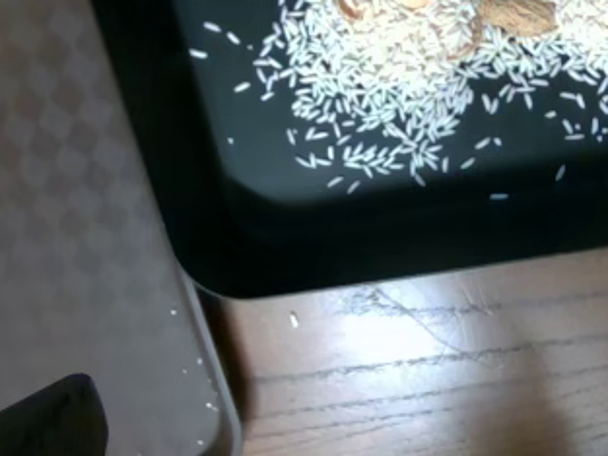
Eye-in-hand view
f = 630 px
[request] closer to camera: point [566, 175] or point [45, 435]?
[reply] point [45, 435]
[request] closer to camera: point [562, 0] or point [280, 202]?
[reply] point [562, 0]
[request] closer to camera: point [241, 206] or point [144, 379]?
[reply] point [241, 206]
